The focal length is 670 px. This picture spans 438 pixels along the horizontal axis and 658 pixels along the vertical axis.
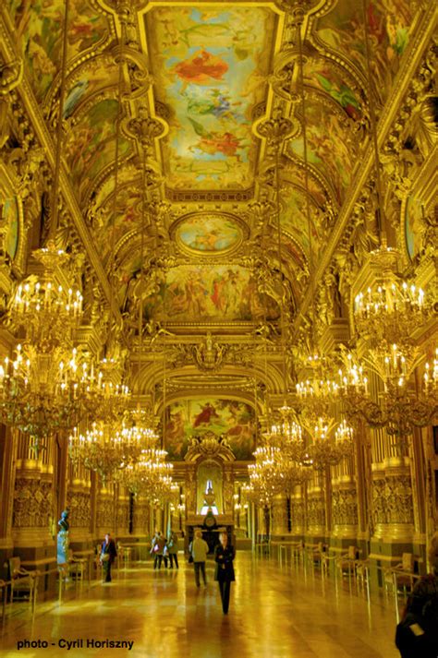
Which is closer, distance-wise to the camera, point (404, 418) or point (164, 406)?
point (404, 418)

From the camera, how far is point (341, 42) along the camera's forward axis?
13.0 m

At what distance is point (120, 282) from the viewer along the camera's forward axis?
2394cm

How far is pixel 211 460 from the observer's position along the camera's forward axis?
1494 inches

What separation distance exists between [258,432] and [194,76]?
2343 centimetres

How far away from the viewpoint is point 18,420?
7758 mm

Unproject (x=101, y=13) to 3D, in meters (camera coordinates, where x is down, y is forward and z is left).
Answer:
(-5.88, 12.44, 2.19)

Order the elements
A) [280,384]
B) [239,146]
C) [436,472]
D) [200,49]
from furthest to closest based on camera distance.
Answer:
[280,384] > [239,146] > [200,49] > [436,472]

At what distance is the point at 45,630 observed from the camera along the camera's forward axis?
8719mm

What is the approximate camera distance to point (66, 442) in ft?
56.4

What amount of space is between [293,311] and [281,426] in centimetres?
1028

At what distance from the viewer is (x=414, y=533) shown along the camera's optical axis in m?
12.6

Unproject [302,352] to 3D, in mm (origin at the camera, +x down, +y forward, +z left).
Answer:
(834, 23219, -2904)

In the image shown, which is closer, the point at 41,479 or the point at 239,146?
the point at 41,479

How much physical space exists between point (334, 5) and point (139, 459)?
11.8m

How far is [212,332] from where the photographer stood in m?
27.5

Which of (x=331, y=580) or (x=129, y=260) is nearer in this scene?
(x=331, y=580)

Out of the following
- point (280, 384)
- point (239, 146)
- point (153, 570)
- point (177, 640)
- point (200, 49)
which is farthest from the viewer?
point (280, 384)

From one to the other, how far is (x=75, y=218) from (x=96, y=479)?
1015 centimetres

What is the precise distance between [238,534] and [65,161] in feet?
103

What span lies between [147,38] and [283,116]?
4030 mm

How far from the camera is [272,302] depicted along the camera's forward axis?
26969 millimetres

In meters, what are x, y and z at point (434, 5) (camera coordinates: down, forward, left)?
(-4.78, 9.86, -3.18)
